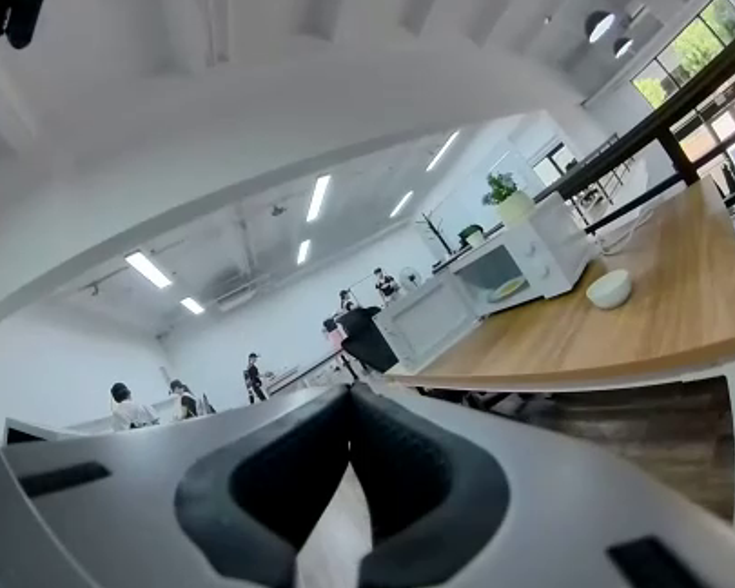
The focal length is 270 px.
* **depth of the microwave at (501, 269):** 113 centimetres.
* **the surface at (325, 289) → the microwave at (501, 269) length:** 454 centimetres.
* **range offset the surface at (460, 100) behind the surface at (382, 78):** 36 centimetres.
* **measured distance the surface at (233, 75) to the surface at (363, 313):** 219 centimetres.
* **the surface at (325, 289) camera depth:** 545 centimetres.
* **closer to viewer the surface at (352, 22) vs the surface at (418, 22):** The surface at (352, 22).
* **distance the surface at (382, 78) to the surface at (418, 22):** 129 centimetres.
